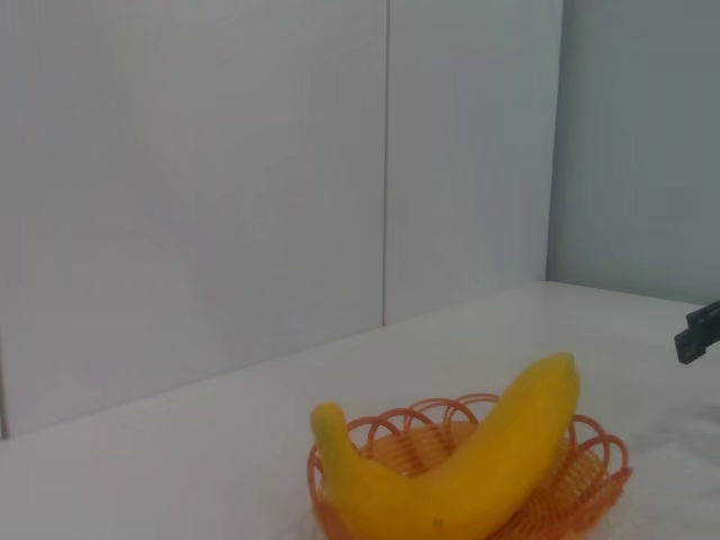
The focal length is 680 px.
<question>Tell me how far into the scene the pale wall at x=225, y=169 sits, measured from the camera. Use m.</question>
<answer>around 0.54 m</answer>
<question>Tell me how far into the scene the spot at x=671, y=110 sits, measured from the camera. Use m.</question>
<answer>around 0.84 m</answer>
<question>Tell me how far into the scene the spot at x=435, y=372 sits, measured from the camera. Use m.</question>
<answer>around 0.60 m</answer>
<question>Tell me how far into the scene the spot at x=84, y=167 sits, measured from the camera. Use m.</question>
<answer>around 0.46 m</answer>
<question>Tell me how far into the scene the basket at x=592, y=467 sits, measured from the camera. Use m.</question>
<answer>around 0.36 m</answer>
